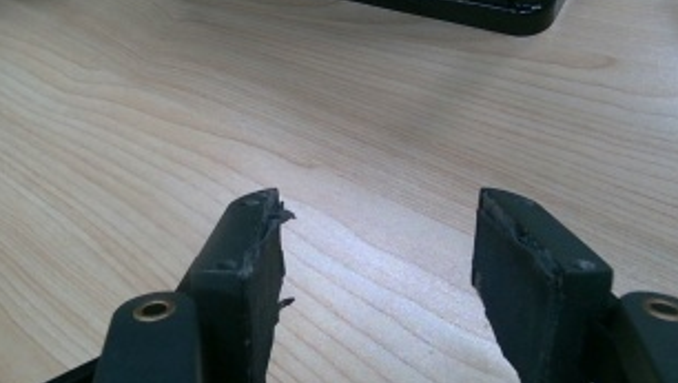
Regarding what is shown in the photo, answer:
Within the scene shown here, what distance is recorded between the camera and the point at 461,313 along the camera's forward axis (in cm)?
15.7

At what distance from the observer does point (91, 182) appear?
0.230m

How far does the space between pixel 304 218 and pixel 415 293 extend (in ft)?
0.175

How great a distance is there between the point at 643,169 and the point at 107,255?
212 millimetres

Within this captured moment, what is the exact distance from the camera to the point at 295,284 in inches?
6.96

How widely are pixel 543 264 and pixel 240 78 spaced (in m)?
0.198

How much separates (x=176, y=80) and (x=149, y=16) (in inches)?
2.58

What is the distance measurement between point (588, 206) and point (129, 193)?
190 millimetres

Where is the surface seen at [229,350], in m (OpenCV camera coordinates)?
(-0.017, 0.024, 0.073)

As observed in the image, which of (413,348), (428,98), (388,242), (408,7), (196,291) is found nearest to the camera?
(196,291)

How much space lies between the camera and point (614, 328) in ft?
0.222

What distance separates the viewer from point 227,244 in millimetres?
79

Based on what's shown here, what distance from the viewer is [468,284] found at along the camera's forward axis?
161 mm

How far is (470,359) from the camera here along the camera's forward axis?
14.9 cm

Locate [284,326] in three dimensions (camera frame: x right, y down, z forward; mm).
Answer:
(-19, 48, 169)

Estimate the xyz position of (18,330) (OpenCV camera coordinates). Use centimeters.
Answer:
(-13.2, 5.8, 19.6)

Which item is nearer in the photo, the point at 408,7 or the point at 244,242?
the point at 244,242

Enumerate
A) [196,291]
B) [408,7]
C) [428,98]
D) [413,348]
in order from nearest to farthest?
[196,291] < [413,348] < [428,98] < [408,7]

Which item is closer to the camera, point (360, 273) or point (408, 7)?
point (360, 273)

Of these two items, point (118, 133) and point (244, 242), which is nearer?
point (244, 242)

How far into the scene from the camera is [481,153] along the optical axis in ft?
0.608

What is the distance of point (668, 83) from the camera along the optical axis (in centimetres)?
18.1

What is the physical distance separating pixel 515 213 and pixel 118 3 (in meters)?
0.304
